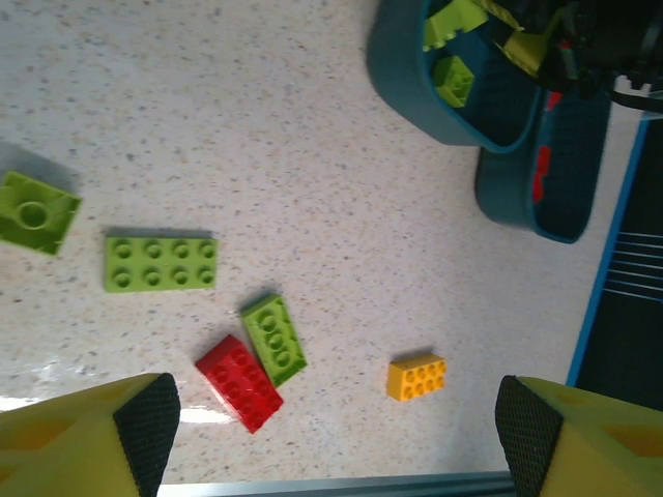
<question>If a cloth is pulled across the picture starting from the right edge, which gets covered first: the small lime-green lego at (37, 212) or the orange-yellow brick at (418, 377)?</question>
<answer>The orange-yellow brick.</answer>
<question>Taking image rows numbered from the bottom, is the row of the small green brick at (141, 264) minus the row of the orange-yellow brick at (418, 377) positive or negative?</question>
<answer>Positive.</answer>
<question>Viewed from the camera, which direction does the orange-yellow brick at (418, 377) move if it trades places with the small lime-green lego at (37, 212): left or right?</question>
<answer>Left.</answer>
